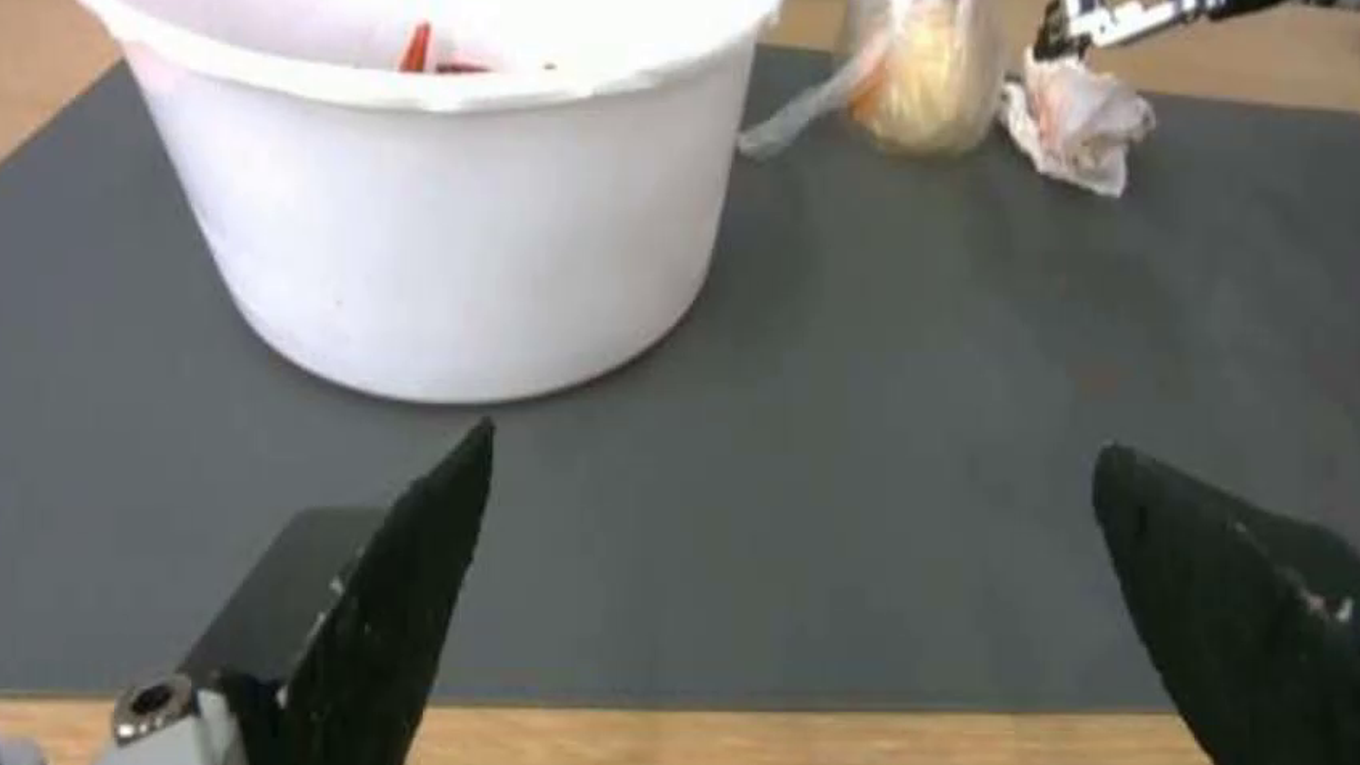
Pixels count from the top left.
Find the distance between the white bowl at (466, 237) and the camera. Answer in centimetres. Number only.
22.0
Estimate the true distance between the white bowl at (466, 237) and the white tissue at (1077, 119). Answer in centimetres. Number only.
32.6
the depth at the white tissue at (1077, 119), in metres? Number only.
0.402
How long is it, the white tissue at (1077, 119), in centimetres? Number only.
6.9
